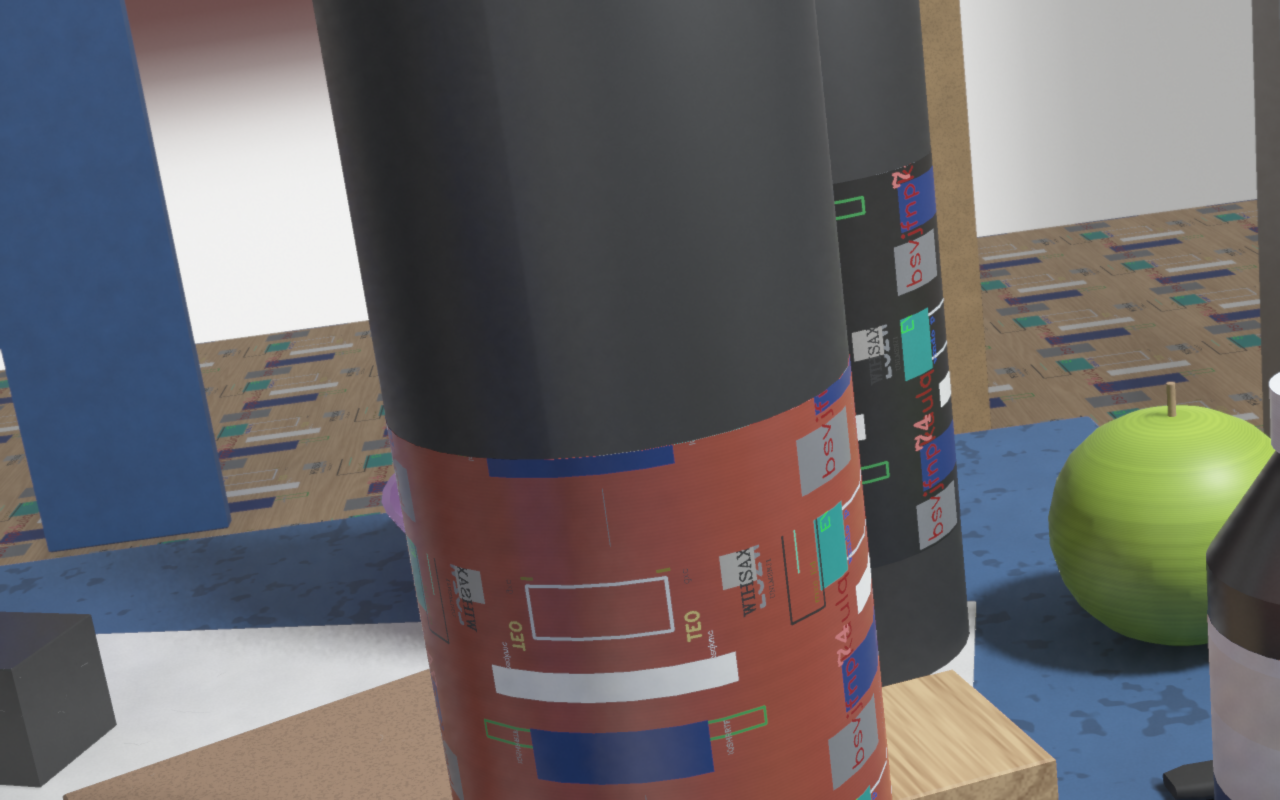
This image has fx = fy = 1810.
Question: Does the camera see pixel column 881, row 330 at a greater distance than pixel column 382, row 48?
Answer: Yes.

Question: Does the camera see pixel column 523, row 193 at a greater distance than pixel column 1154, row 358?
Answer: No.

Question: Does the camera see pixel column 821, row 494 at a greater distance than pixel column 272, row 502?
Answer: No.

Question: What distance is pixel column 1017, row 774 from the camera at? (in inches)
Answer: 15.7 inches.

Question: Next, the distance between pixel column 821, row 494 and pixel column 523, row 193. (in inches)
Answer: 3.1 inches.

